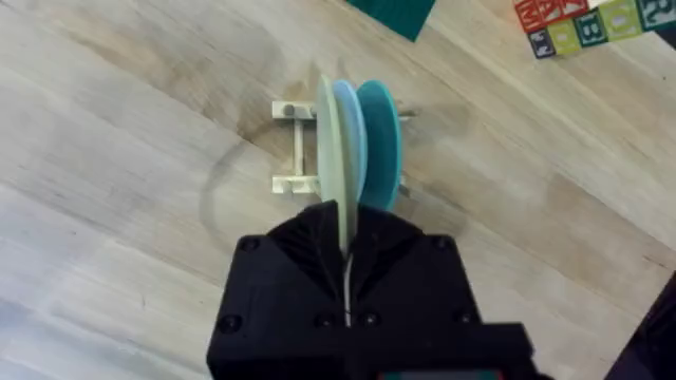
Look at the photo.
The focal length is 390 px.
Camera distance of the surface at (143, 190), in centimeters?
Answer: approx. 34.6 centimeters
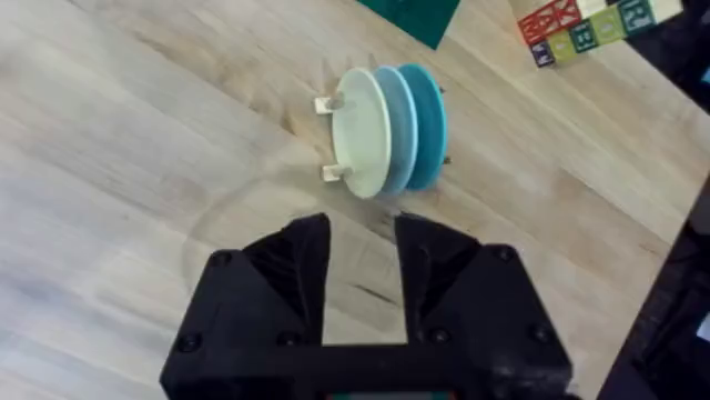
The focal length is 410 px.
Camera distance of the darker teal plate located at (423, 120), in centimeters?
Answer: approx. 32.2 centimeters
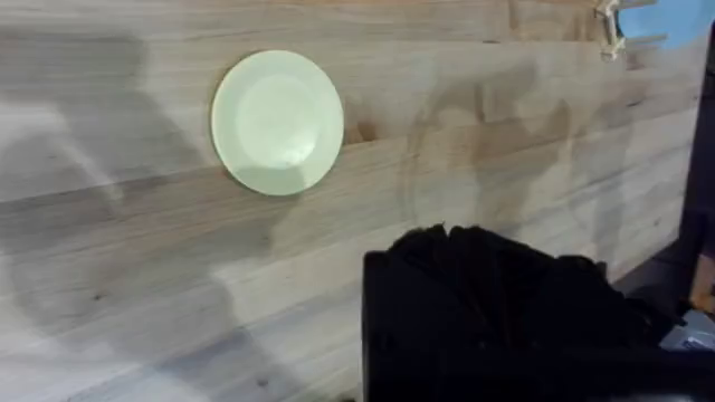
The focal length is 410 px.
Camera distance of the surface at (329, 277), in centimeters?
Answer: approx. 39.1 centimeters
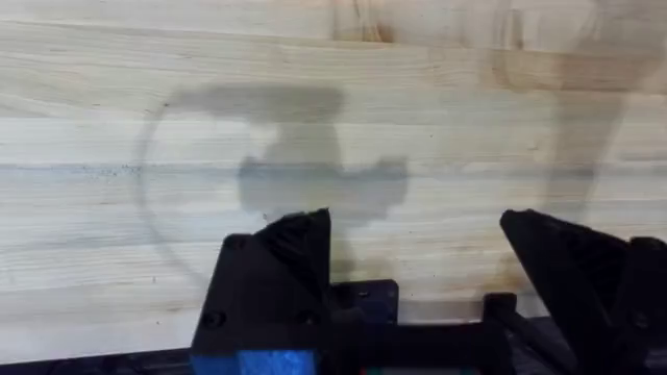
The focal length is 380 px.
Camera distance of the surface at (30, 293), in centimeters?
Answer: approx. 41.2 centimeters
